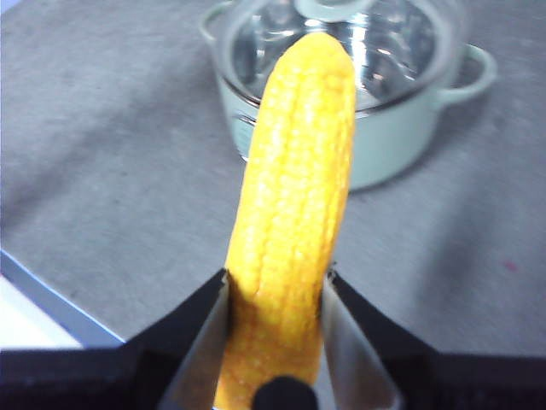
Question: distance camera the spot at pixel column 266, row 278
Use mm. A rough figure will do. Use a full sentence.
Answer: Relative to the camera, the spot at pixel column 266, row 278 sits at a depth of 117 millimeters.

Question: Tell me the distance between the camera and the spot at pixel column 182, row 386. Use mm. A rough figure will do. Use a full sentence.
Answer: The depth of the spot at pixel column 182, row 386 is 79 millimeters.

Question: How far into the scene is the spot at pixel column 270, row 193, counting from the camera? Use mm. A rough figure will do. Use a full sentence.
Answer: The range from the camera to the spot at pixel column 270, row 193 is 116 millimeters.

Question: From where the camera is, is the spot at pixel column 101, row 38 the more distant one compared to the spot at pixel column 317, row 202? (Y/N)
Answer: Y

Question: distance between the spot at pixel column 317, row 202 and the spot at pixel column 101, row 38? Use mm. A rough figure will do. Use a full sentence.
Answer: As the crow flies, the spot at pixel column 317, row 202 to the spot at pixel column 101, row 38 is 671 millimeters.

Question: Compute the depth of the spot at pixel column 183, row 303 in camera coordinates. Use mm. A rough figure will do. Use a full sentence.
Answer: The camera sees the spot at pixel column 183, row 303 at a depth of 101 millimeters.

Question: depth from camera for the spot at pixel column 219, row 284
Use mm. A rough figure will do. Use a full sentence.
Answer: Looking through the camera, the spot at pixel column 219, row 284 is about 114 millimeters away.

